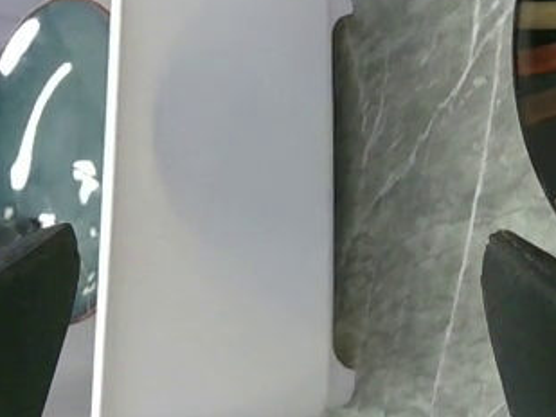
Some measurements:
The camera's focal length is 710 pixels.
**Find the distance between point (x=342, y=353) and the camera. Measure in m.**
0.471 m, roughly.

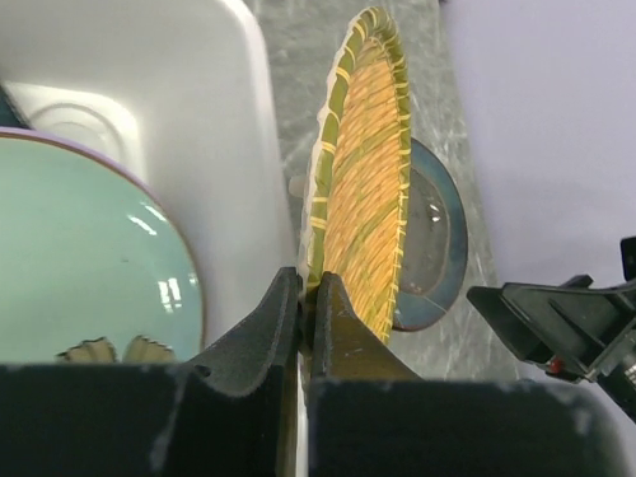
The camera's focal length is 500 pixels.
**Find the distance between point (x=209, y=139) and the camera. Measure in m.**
0.322 m, roughly.

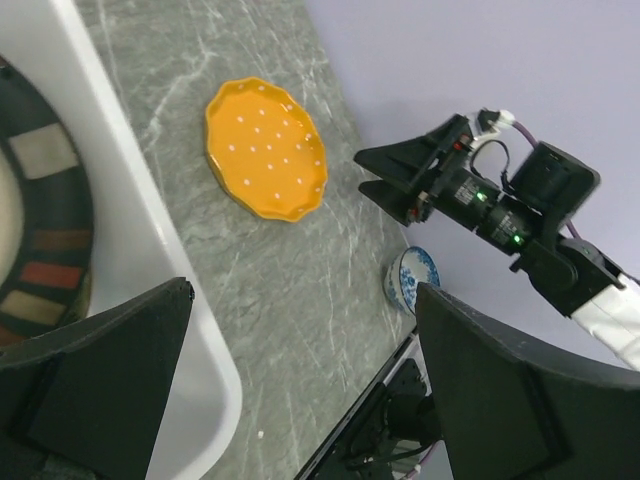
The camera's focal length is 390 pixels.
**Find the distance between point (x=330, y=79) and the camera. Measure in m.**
0.674 m, roughly.

